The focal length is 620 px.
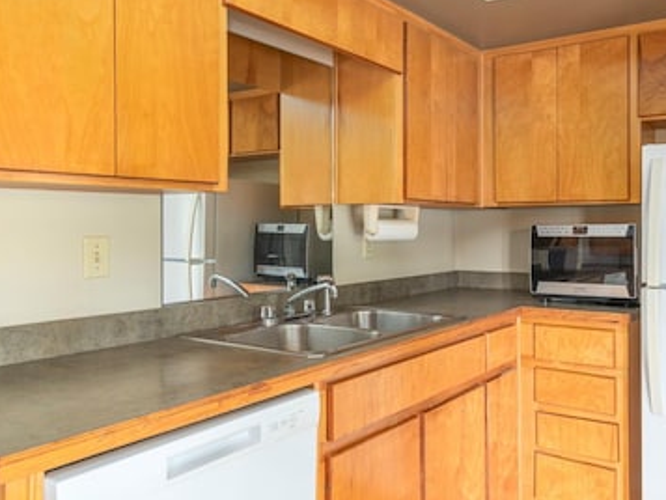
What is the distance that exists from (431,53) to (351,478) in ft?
5.83

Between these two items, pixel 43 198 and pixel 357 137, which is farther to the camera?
pixel 357 137

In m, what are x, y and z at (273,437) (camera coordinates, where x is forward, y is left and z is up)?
(1.46, 0.13, -0.42)

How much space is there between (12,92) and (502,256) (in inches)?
103

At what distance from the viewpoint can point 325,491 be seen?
166 centimetres

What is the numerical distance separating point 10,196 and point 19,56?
0.44 m

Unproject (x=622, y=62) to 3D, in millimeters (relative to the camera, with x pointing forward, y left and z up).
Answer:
(2585, -1288, 835)

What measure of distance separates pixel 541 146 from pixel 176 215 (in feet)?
5.73

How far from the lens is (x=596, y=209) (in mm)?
2989

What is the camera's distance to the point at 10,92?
131 centimetres

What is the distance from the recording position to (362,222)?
2805 mm

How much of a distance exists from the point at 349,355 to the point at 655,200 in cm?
130

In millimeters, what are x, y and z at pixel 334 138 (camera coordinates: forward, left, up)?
(2627, -15, 477)

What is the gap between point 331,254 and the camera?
2.66 meters

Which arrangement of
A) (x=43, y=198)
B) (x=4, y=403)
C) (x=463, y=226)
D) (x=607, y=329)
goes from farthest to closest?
(x=463, y=226) → (x=607, y=329) → (x=43, y=198) → (x=4, y=403)

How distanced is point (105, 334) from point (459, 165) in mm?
1716

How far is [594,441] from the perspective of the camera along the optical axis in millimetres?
2483

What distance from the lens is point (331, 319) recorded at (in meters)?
2.43

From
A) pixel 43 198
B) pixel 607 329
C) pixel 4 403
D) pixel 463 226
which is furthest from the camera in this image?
pixel 463 226

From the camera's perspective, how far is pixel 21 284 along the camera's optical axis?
1.65m

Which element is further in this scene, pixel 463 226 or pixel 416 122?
pixel 463 226

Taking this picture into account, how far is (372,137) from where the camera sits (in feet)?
8.33

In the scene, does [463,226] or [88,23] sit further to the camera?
[463,226]
